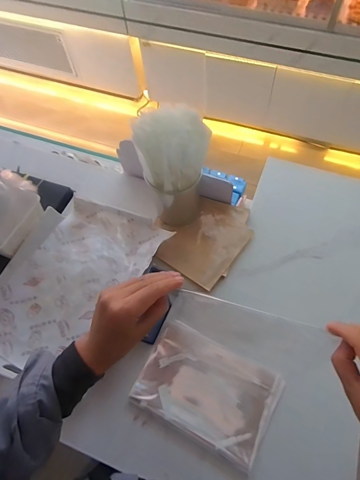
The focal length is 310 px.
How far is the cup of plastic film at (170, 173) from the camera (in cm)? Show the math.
Edges: (152, 109), (188, 223)
Physical size ≈ 24.5 cm
Apparent size = √((188 - 152)² + (223 - 109)²) = 120 px
Depth = focal length · physical size / apparent size = 310 · 24.5 / 120 = 63.3 cm
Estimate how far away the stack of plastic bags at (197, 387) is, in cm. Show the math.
Edges: (146, 362), (267, 427)
Physical size ≈ 25.0 cm
Apparent size = √((267 - 146)² + (427 - 362)²) = 137 px
Depth = focal length · physical size / apparent size = 310 · 25.0 / 137 = 56.6 cm
